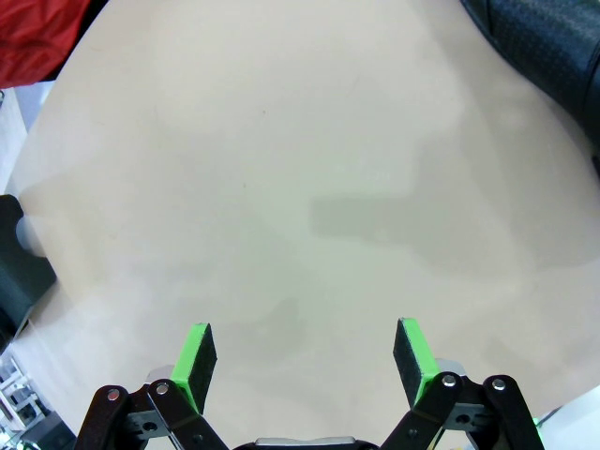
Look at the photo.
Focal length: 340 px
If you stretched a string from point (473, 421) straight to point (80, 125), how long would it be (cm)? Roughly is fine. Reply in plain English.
The segment joining point (473, 421) and point (80, 125) has a length of 42 centimeters.

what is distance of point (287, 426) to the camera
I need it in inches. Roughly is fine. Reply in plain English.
The camera sees point (287, 426) at a depth of 13 inches.

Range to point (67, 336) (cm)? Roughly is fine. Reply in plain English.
Point (67, 336) appears at a camera distance of 45 centimeters.

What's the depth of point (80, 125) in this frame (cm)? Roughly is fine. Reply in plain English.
Point (80, 125) has a depth from the camera of 31 centimeters.

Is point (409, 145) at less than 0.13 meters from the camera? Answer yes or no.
no

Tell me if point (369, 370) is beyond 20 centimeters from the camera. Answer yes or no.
yes

